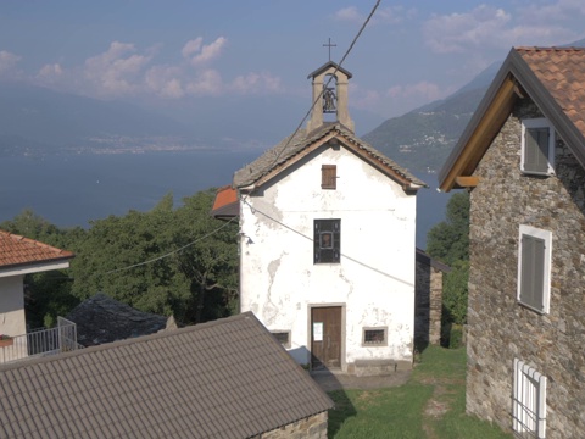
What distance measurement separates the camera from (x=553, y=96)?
9.31 m

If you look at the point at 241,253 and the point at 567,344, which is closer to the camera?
the point at 567,344

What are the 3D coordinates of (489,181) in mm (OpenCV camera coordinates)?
(3638, -710, 12370)

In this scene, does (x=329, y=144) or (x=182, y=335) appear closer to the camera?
(x=182, y=335)

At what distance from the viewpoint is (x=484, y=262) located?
1260 centimetres

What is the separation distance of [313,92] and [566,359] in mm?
13443

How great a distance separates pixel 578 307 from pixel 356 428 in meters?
5.45

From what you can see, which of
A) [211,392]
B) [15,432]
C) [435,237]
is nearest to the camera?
[15,432]

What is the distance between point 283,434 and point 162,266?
22.7m

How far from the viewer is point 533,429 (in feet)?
36.2

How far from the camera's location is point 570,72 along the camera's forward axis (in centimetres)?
991

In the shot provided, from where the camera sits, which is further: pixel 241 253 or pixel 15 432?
pixel 241 253

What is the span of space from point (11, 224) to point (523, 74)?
51927 millimetres

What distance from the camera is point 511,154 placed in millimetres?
11538

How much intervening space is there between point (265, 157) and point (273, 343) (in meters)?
12.4

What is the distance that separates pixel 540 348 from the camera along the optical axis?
1080 centimetres

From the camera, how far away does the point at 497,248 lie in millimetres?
12107

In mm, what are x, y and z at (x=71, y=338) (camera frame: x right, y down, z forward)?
(-5217, 2803, 15436)

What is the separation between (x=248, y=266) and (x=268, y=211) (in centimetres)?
162

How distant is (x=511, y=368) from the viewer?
38.7 ft

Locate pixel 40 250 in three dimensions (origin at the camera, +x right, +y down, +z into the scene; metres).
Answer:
(-5.57, 0.69, 14.47)

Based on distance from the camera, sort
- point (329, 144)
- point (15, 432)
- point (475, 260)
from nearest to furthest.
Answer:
point (15, 432), point (475, 260), point (329, 144)

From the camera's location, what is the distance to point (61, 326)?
51.3ft
